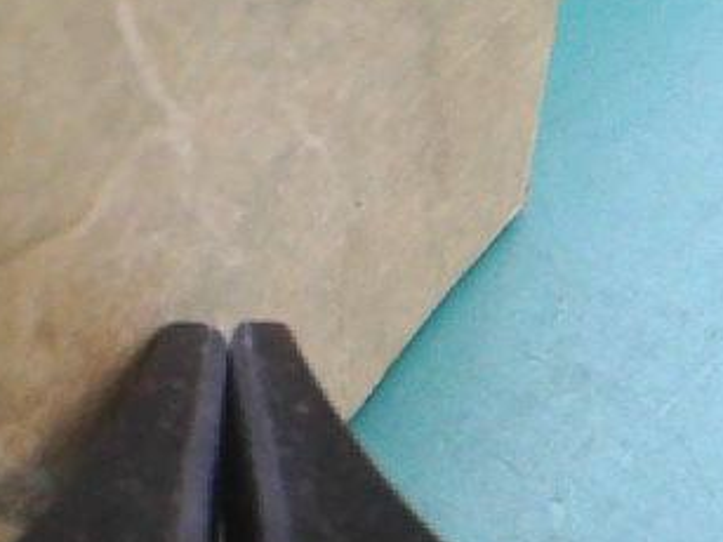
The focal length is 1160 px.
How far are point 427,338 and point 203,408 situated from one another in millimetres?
151

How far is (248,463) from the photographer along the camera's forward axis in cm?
9.5

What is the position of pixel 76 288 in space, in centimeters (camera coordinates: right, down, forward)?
(-2.5, 0.2, 10.0)

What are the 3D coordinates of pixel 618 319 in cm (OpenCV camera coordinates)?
(5.1, 0.9, 24.7)

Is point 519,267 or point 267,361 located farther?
point 519,267

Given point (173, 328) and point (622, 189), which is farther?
point (622, 189)

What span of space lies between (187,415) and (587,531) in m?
0.15

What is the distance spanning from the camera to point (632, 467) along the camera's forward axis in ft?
0.78

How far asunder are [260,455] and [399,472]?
0.15m

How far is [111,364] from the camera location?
0.11 m

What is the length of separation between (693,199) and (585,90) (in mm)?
32

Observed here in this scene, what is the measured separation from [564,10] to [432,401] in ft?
0.31

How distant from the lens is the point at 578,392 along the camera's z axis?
0.799 ft

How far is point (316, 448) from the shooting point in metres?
0.10

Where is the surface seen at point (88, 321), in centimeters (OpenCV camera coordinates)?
(-2.4, 0.5, 10.4)

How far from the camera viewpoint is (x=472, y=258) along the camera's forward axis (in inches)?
9.69

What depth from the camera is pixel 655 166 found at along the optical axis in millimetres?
257

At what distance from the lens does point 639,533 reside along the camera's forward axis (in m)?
0.23

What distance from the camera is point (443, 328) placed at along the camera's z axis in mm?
248
